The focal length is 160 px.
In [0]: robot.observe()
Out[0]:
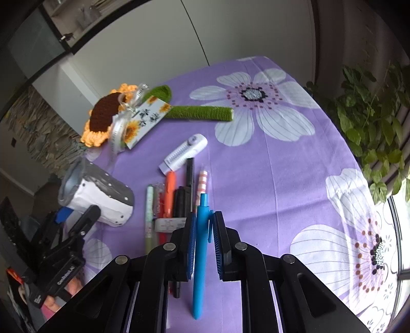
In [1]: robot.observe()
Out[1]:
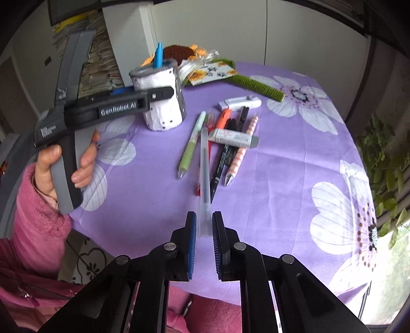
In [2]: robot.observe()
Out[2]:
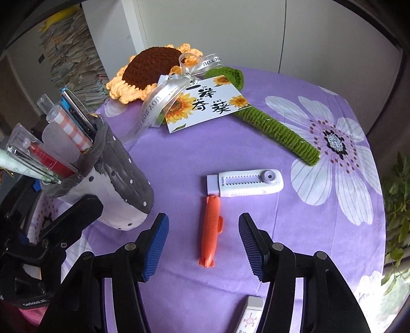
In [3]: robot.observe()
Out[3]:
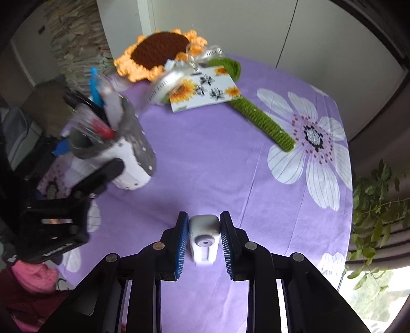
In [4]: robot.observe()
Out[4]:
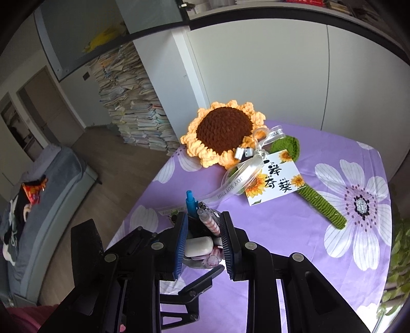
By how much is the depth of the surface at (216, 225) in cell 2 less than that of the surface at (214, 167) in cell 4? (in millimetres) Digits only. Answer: 223
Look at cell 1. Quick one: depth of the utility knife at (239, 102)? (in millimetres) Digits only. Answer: 244
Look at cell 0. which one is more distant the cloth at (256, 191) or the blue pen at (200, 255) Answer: cloth
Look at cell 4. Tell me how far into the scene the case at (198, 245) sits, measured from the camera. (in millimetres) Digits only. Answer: 118
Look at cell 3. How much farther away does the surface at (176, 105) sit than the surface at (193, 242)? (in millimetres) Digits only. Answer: 96
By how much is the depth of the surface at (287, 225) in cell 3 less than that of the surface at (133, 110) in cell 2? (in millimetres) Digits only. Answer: 80
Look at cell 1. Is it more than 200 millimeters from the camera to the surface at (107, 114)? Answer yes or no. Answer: no
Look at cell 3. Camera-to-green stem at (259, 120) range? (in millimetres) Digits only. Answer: 215
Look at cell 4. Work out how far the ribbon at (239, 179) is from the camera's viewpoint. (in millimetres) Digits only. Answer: 259
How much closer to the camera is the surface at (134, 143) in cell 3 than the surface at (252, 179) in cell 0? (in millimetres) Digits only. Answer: 54
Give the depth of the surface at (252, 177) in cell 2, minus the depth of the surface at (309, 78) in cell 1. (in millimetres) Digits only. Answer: -213
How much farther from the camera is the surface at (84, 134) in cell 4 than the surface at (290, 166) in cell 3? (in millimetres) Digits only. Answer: 2411
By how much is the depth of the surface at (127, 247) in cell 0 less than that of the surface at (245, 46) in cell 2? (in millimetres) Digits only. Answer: 208
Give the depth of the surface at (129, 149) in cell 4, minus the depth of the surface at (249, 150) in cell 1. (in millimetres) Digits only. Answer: 1326
